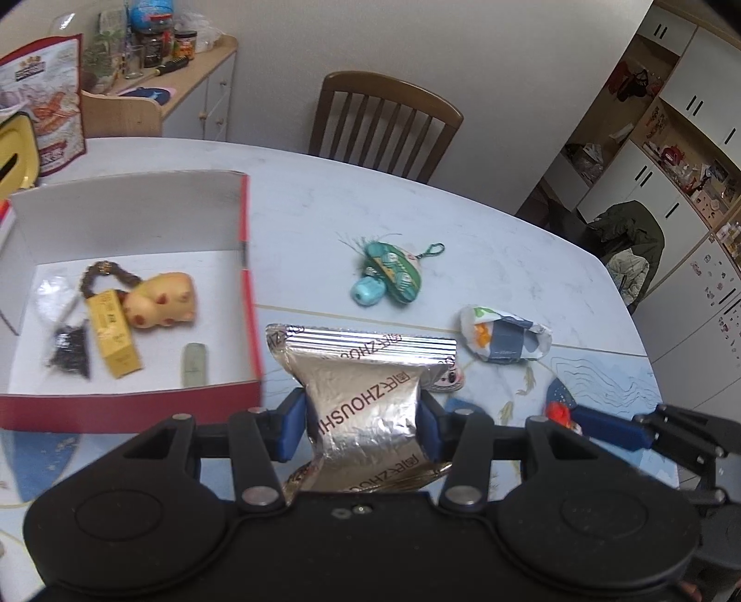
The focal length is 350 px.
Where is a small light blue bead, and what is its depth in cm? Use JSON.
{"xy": [369, 291], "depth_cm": 37.1}
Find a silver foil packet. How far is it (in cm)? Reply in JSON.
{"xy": [361, 381], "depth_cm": 14.2}
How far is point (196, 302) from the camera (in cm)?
31.7
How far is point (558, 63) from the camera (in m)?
0.81
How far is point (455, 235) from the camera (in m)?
0.51
